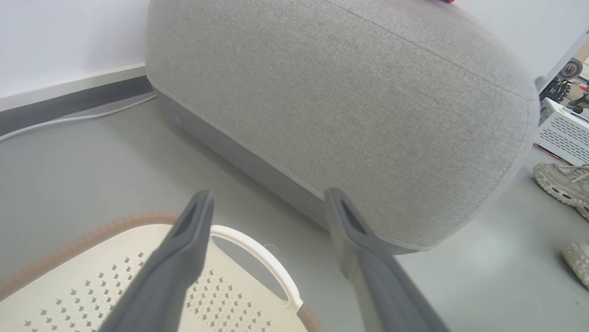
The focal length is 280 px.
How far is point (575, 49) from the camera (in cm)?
114.5
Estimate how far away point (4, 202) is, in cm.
36.4
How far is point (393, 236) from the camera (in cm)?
35.8
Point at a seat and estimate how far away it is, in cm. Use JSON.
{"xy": [343, 73], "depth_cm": 30.9}
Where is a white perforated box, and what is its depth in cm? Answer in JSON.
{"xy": [576, 135], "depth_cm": 104.9}
